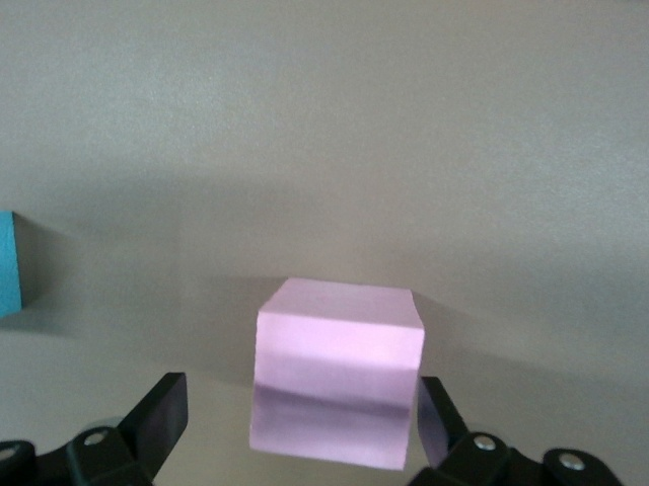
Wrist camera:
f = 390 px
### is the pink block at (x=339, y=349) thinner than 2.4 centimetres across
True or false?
False.

